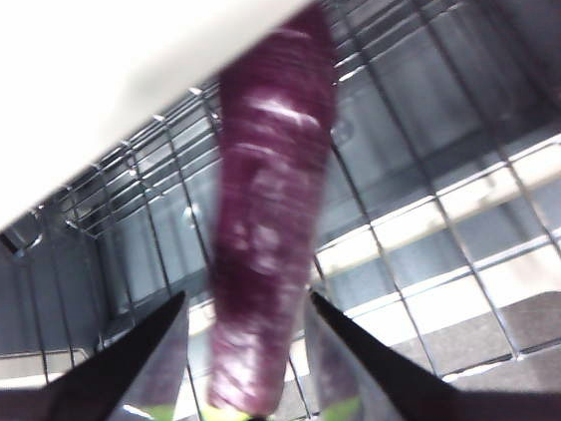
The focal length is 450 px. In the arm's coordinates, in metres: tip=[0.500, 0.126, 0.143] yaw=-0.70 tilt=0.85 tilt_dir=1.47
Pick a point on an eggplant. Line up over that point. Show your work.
Eggplant: at (273, 226)
Going straight down, the gripper lands at: (253, 302)
Offset right in the image ≈ 0.009 m
Offset up in the image ≈ 0.022 m
Image right, in the arm's axes = (cos(yaw), sin(yaw)) = (cos(-0.70), sin(-0.70)) = (0.765, -0.644)
Image up, in the arm's axes = (-sin(yaw), cos(yaw)) = (0.644, 0.765)
Move = offset right × image right + offset up × image up = 0.009 × (0.765, -0.644) + 0.022 × (0.644, 0.765) = (0.021, 0.011) m
New position = tip + move = (0.500, 0.126) + (0.021, 0.011) = (0.521, 0.137) m
Length of the move = √(0.021² + 0.011²) = 0.024 m
Lined up already (within 0.02 m)? 0.024 ≥ 0.02, so no
